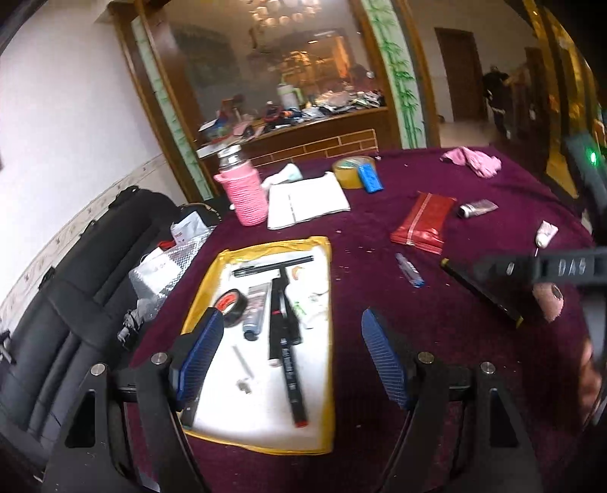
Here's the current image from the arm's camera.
Please determine whether the spot at (263, 63) is closer to the camera than the spot at (343, 412). (yes/no)
No.

Calculate the distance from the spot at (136, 245) to the spot at (122, 215). No need to be exact.
20 cm.

Which is nearer in depth, the spot at (189, 128) or the spot at (122, 215)?
The spot at (122, 215).

Could you figure out which of the spot at (136, 245) and the spot at (334, 212) is farther away?
The spot at (136, 245).

Let me know the depth of the spot at (397, 126). No need to be exact.
105 cm.

